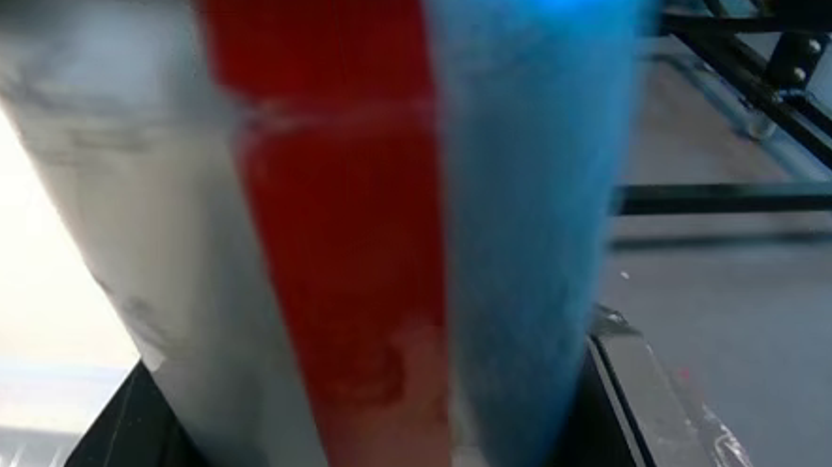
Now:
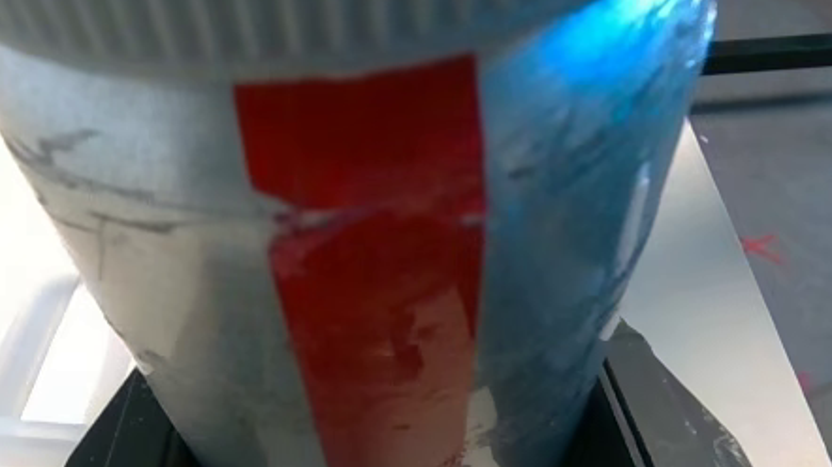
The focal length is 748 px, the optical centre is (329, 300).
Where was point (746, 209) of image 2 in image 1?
[665, 344]
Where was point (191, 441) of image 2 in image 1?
on the gripper
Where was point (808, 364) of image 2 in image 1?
out of view
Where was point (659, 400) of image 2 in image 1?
on the gripper
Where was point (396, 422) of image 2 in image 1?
on the gripper
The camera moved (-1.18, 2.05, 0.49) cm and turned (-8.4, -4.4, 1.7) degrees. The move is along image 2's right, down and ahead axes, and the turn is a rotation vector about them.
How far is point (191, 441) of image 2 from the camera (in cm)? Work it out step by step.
In image 1: it moves with the camera, so can't triangulate
Estimated depth ~ 8.7 cm
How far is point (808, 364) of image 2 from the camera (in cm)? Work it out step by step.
In image 1: out of view, so can't triangulate
Estimated depth ~ 89.4 cm
